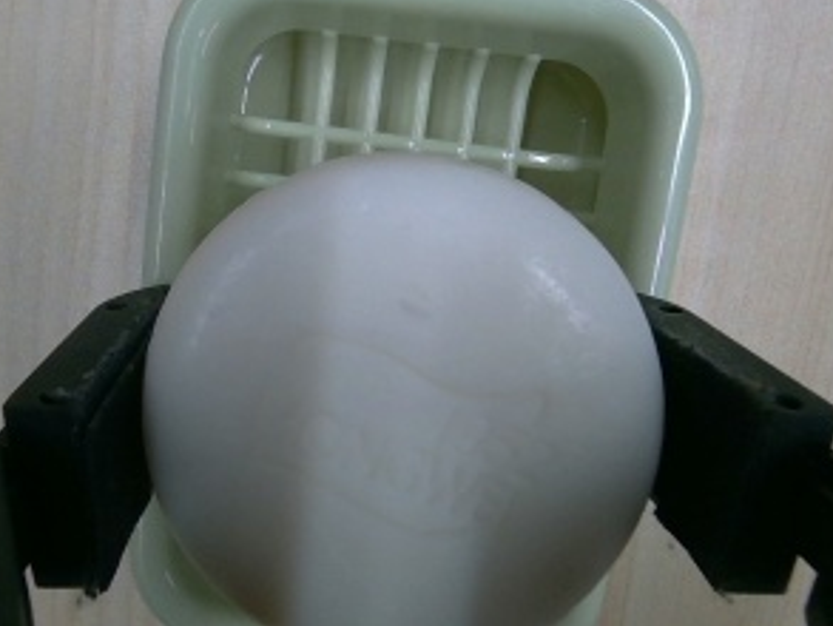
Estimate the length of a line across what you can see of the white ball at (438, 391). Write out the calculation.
Actual size ≈ 6.1 cm
Edges: (146, 391), (660, 391)
Size in pixels = 660 - 146 = 514 px
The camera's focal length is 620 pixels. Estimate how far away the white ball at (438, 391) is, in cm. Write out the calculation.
Depth = focal length · actual size / size in pixels = 620 · 6.1 / 514 = 7.4 cm
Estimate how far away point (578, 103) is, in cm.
11.4
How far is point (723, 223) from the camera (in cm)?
13.1
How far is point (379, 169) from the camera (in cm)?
7.2
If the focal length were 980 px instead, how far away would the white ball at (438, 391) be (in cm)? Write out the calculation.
Depth = focal length · actual size / size in pixels = 980 · 6.1 / 514 = 11.6 cm
